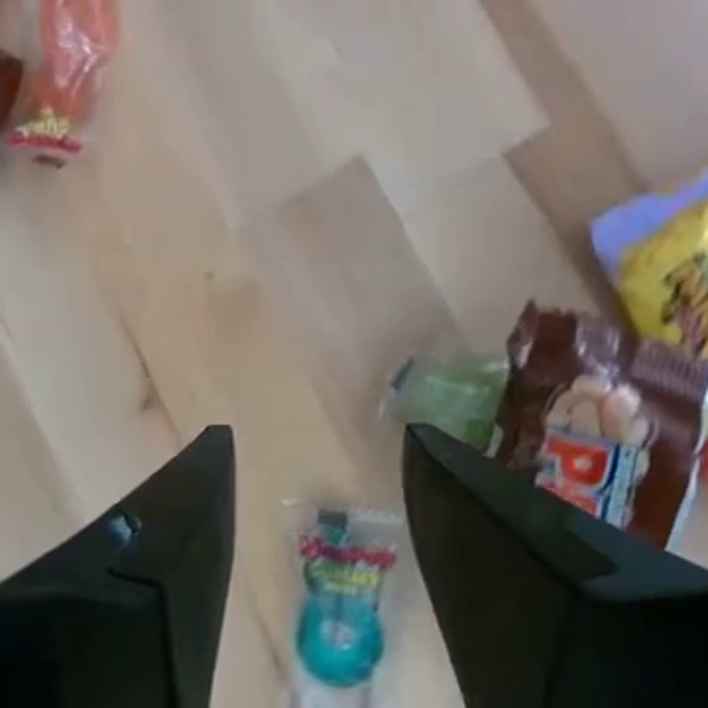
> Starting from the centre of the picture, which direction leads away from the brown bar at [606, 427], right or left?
left
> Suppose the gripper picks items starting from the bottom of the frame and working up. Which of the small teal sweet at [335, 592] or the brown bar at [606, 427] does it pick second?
the brown bar
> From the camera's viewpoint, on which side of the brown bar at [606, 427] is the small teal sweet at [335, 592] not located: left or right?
right
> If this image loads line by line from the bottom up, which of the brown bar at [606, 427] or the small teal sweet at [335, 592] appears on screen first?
the small teal sweet
